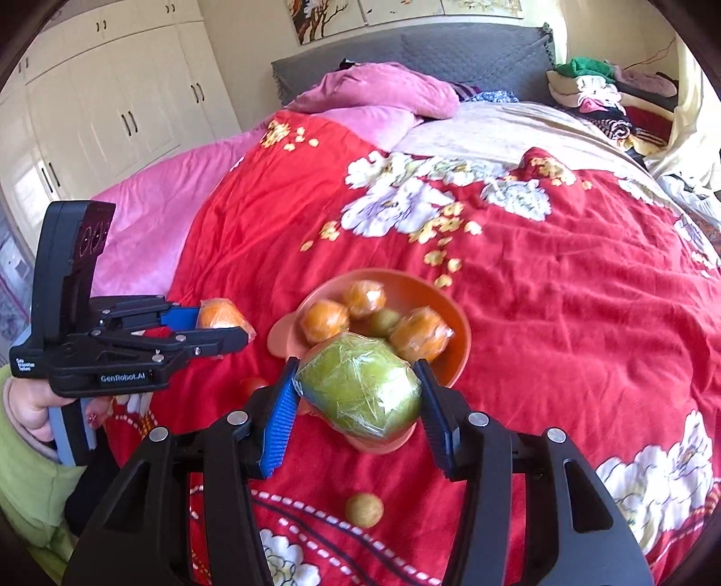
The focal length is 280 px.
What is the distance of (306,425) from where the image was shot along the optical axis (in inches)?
7.38

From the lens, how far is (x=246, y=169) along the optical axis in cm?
39.4

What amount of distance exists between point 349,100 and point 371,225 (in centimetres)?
63.7

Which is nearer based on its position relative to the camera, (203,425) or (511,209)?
(203,425)

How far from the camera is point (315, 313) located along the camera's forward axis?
227 mm

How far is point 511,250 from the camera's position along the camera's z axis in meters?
0.251

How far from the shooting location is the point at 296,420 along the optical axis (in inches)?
7.51

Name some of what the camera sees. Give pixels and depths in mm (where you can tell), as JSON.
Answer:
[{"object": "small round brown fruit", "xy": [364, 509], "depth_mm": 128}, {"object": "wrapped green fruit", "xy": [358, 392], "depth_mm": 90}, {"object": "red tomato", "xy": [253, 385]}]

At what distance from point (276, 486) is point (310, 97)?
104.3cm

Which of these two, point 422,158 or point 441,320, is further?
point 422,158

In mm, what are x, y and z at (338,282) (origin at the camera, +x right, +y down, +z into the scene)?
(-18, -14, 268)

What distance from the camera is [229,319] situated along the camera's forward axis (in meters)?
0.184

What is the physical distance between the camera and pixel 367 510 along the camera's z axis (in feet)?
0.416

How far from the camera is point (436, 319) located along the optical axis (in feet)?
0.638

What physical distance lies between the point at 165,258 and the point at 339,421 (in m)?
0.404

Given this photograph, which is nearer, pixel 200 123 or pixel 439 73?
pixel 439 73

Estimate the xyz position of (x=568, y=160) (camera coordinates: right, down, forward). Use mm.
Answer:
(489, -315, 442)

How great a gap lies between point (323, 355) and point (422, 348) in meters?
0.101
